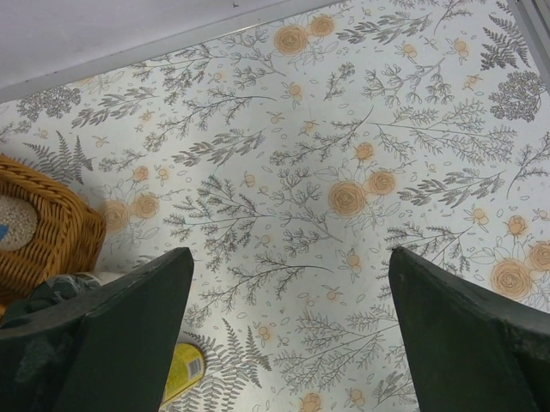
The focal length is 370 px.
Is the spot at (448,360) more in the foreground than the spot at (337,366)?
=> Yes.
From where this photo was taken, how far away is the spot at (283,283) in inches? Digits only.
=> 15.2
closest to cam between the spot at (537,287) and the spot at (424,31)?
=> spot at (537,287)
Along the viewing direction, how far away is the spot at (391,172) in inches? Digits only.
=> 15.5
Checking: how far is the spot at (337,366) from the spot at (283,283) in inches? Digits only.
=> 3.8
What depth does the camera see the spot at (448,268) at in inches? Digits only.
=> 14.5
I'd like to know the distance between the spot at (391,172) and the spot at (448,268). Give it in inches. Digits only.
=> 4.5
